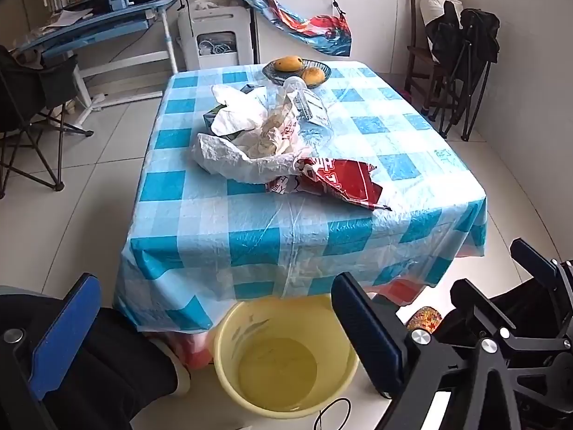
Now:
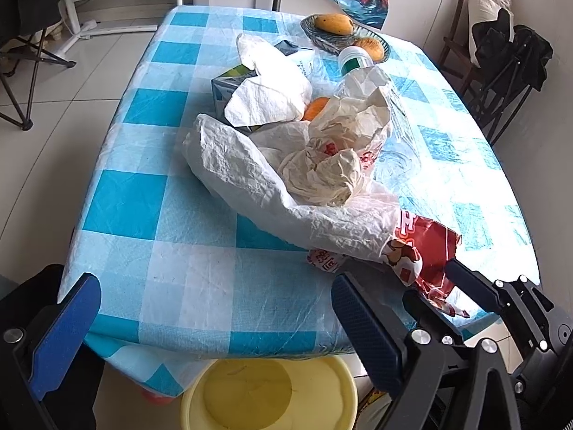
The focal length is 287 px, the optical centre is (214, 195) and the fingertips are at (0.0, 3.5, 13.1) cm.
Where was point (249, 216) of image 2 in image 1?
[231, 176]
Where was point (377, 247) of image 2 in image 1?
[291, 164]
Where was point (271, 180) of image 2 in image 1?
[237, 152]
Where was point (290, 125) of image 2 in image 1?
[252, 131]
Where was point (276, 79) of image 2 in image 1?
[238, 107]
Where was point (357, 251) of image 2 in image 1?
[282, 169]
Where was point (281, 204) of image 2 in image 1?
[242, 160]
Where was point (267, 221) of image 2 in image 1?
[239, 173]
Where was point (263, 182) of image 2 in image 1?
[233, 154]
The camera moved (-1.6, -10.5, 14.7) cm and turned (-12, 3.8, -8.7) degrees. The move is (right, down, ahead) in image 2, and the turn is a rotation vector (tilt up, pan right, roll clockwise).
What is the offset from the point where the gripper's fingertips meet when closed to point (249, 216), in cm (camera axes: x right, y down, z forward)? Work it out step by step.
In image 1: (231, 176)
Lens distortion: small
Without the rotation = (231, 176) rotated by (12, -3.8, 8.7) degrees = (220, 116)
Disparity in y = 116 - 216 = -100 px
Pixels from centre = 116 - 195 = -79 px
Depth = (focal length × move down - pixels from centre × move ahead) / disparity = (287 × (-10.5) - (-79) × 14.7) / (-100) = (-3013.5 - (-1161.3)) / (-100) = -1852.2 / (-100) = 18.5 cm
Right of the camera = (x - centre x) × depth / focal length = (249 - 214) × 18.5 / 287 = 2.3 cm
Down from the camera = (y - centre y) × depth / focal length = (216 - 195) × 18.5 / 287 = 1.4 cm
From the fingertips = (right, down, depth) - fingertips = (2.3, 1.4, 18.5) - (0.0, 3.5, 13.1) = (2.3, -2.1, 5.4) cm
Between the fingers? no
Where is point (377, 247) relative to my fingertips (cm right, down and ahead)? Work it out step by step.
In image 1: (291, 164)
Lens distortion: noticeable, but triangulation still works here
Without the rotation = (291, 164) rotated by (12, -3.8, 8.7) degrees = (282, 113)
Disparity in y = 113 - 247 = -134 px
Pixels from centre = 113 - 195 = -82 px
Depth = (focal length × move down - pixels from centre × move ahead) / disparity = (287 × (-10.5) - (-82) × 14.7) / (-134) = (-3013.5 - (-1205.4)) / (-134) = -1808.1 / (-134) = 13.5 cm
Right of the camera ≈ 8.9 cm
Down from the camera ≈ 2.8 cm
From the fingertips = (right, down, depth) - fingertips = (8.9, 2.8, 13.5) - (0.0, 3.5, 13.1) = (8.9, -0.7, 0.4) cm
Between the fingers? no
